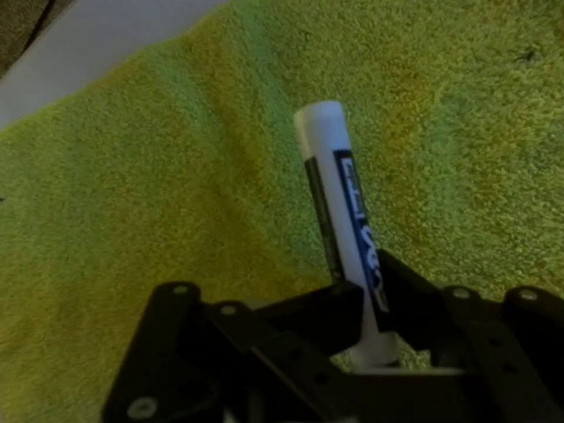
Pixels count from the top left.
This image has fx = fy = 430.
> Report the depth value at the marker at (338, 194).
14.6 centimeters.
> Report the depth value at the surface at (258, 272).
19.9 centimeters.
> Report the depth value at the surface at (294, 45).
19.2 centimeters.
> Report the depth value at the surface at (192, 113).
20.4 centimeters.
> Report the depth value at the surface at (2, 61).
115.4 centimeters.
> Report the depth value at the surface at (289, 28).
19.2 centimeters.
